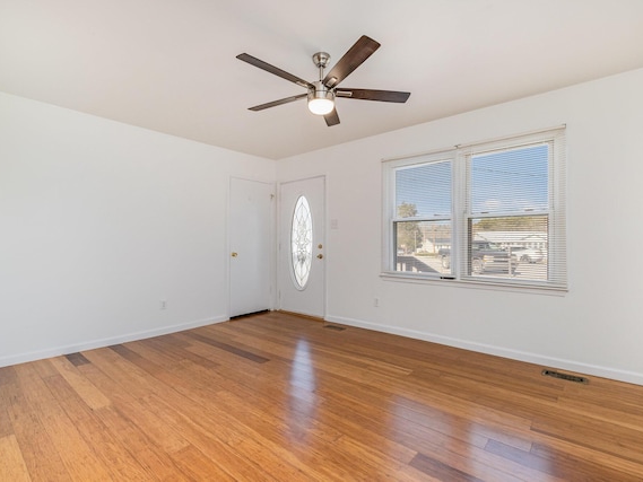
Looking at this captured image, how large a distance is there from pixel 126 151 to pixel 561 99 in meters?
4.54

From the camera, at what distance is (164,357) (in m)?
3.29

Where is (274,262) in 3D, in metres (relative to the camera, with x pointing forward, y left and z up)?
(5.49, 0.80, -0.36)

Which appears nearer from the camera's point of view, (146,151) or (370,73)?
(370,73)

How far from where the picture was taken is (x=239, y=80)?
2760 mm

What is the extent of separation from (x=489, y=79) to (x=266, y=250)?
12.4 feet

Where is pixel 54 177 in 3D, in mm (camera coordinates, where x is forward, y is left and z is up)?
(3259, 2705, 640)

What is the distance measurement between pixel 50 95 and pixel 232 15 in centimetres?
224

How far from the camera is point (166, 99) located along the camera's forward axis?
3137 millimetres

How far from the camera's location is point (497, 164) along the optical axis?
3.49m

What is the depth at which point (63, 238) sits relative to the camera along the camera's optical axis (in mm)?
3315

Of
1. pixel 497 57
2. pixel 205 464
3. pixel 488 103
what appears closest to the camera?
pixel 205 464

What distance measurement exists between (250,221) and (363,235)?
72.2 inches

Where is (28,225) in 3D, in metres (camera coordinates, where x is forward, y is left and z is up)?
(3.10, 2.83, 0.15)

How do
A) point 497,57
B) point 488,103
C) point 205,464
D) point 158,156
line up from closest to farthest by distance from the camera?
point 205,464 → point 497,57 → point 488,103 → point 158,156

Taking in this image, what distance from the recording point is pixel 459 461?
1797 mm

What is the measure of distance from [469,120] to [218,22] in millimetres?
2734

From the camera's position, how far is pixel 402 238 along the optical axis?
4.21m

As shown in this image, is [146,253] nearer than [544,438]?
No

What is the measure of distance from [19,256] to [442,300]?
4.35 metres

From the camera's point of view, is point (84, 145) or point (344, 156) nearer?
point (84, 145)

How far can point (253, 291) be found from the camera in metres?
5.19

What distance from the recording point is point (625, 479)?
5.57 ft
